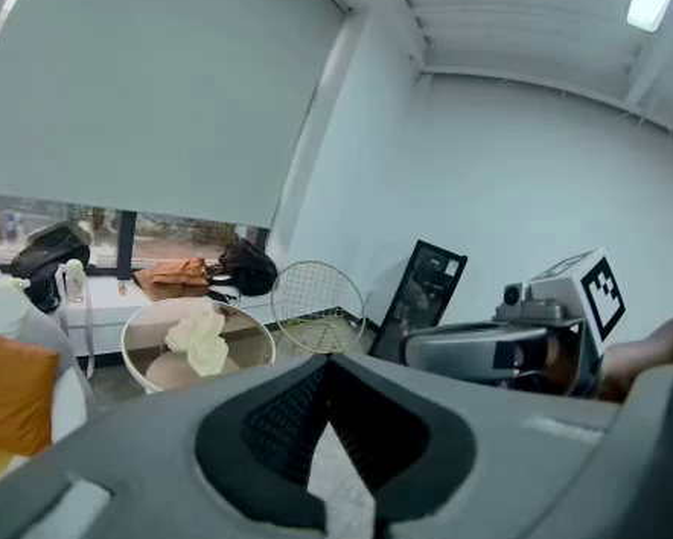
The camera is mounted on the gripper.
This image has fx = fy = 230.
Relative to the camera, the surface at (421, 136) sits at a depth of 1.93 meters.
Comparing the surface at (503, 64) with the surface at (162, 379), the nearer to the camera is the surface at (162, 379).
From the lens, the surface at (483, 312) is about 1.78 meters away.
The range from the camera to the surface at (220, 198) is 1.19 meters.
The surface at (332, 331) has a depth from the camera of 2.09 meters.
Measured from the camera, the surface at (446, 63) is 1.56 meters away.
